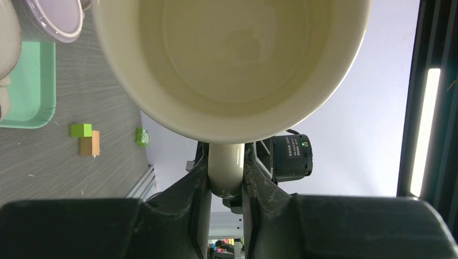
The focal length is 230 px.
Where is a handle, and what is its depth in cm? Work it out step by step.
Pixel: (224, 154)
Endpoints: (208, 169), (242, 171)
Size in pixels = sqrt((242 - 208)^2 + (171 - 169)^2) = 34 px
Physical size: about 1.7 cm
Distance from the camera = focal length * physical size / size in pixels = 230 * 1.7 / 34 = 11.5 cm
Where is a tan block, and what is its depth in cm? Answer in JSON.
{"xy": [89, 143], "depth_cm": 45.2}
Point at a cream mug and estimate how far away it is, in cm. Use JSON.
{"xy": [229, 67], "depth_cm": 12.3}
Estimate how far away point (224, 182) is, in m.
0.112
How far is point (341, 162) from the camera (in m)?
0.854
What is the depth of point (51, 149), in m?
0.378
